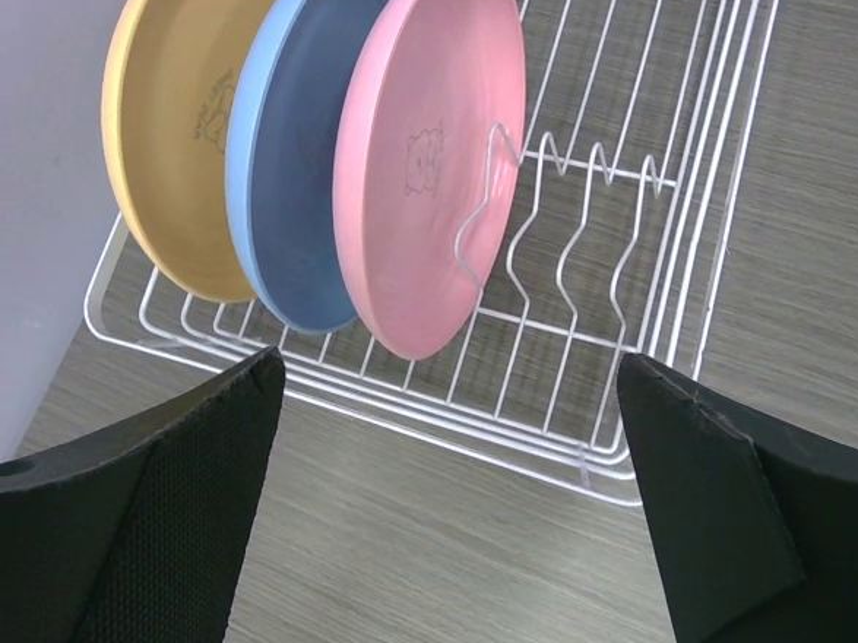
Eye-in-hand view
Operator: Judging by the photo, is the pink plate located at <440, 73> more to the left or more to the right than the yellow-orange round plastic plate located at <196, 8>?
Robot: Right.
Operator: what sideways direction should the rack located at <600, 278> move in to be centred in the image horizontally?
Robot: Left.
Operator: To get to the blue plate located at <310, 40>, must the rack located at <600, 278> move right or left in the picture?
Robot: Left.
